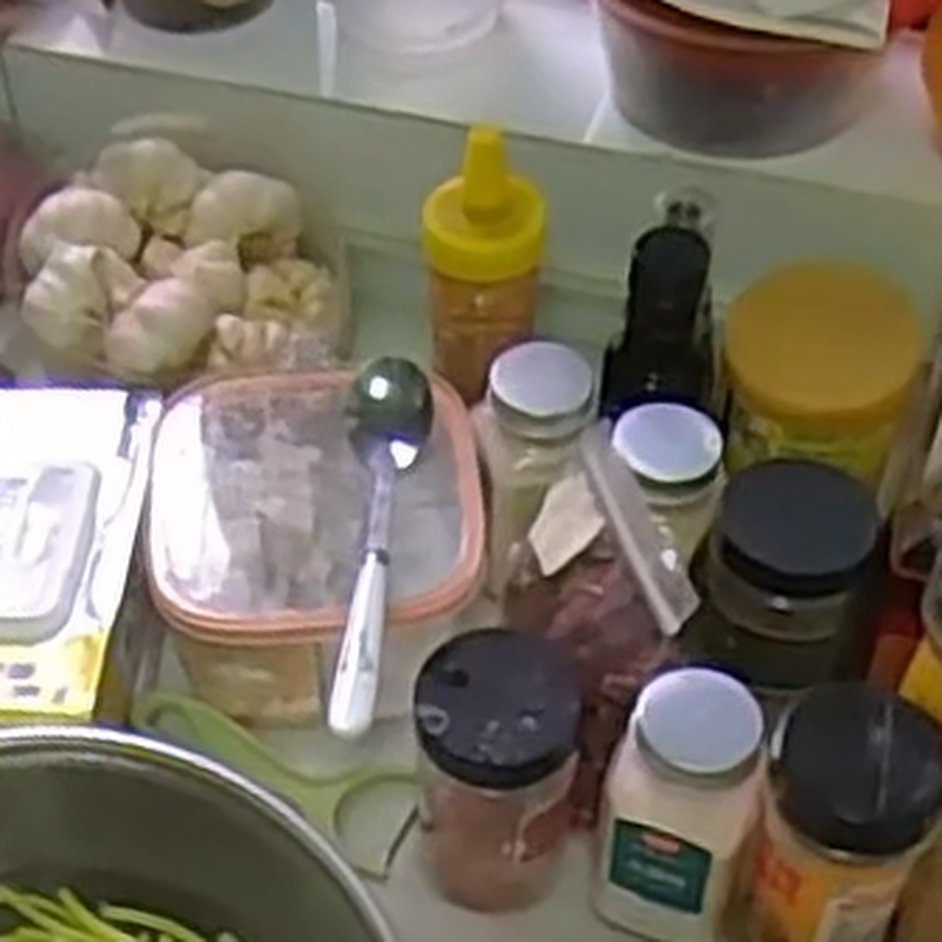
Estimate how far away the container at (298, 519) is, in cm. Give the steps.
Edges: (315, 369), (315, 724)
Real size parallel to the image plane ~ 15.2 cm
Size in pixels = 724 - 369 = 355 px
Focal length ~ 1640 px
Depth = focal length * real size / size in pixels = 1640 * 15.2 / 355 = 70.2 cm
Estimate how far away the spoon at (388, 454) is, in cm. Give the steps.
Edges: (393, 355), (366, 729)
Real size parallel to the image plane ~ 14.6 cm
Size in pixels = sqrt((393 - 366)**2 + (729 - 355)**2) = 375 px
Depth = focal length * real size / size in pixels = 1640 * 14.6 / 375 = 63.9 cm
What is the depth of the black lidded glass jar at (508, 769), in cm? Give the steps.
Edges: (499, 626), (499, 912)
Real size parallel to the image plane ~ 10.8 cm
Size in pixels = 912 - 626 = 286 px
Depth = focal length * real size / size in pixels = 1640 * 10.8 / 286 = 61.9 cm
